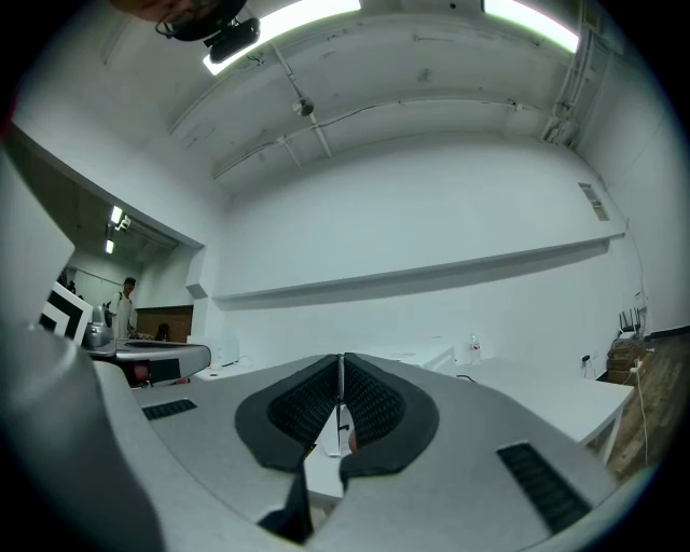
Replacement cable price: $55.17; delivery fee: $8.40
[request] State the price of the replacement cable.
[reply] $55.17
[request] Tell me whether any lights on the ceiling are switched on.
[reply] Yes, they are on.
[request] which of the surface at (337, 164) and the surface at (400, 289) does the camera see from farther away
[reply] The surface at (337, 164)
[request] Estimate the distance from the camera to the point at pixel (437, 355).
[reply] 43 centimetres
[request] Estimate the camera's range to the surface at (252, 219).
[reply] 176 centimetres
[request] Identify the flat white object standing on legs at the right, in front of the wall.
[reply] It is a white table.
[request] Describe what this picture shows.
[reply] A wide fisheye view looks past a grey and black gripper into a white-walled room with white tables, bright ceiling lights and a person standing in the background on the left.
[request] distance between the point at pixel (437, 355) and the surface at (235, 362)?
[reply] 174 centimetres
